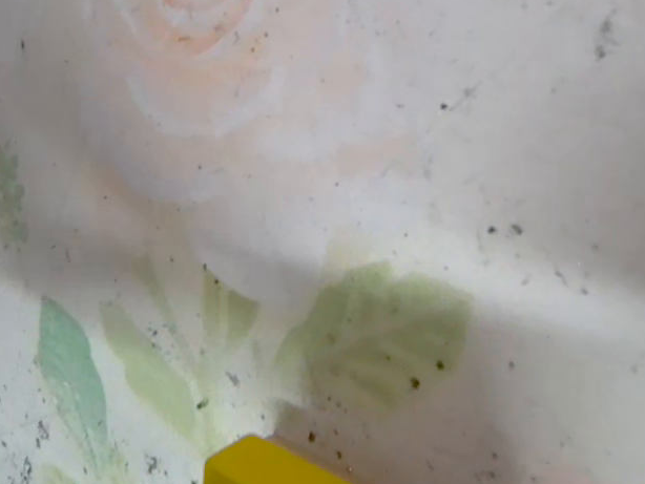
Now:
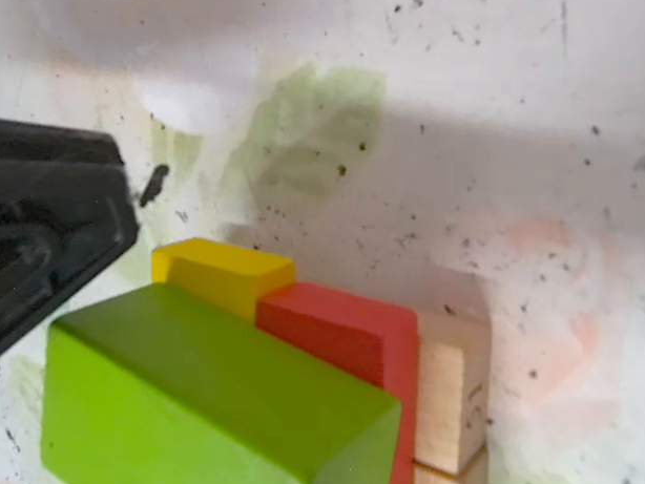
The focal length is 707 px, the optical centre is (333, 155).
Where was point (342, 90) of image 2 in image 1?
[421, 300]
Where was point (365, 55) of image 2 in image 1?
[449, 269]
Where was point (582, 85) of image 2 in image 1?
out of view
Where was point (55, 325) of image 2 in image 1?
out of view
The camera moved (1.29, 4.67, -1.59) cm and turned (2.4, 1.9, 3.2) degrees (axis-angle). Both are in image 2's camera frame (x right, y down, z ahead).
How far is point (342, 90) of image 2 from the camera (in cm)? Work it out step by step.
Same point in image 1: (421, 300)
Lens distortion: small, but non-square pixels can throw off triangulation
Estimated depth ≈ 16.0 cm
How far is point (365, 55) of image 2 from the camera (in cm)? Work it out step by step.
Same point in image 1: (449, 269)
Lens distortion: small, but non-square pixels can throw off triangulation
Estimated depth ≈ 15.7 cm
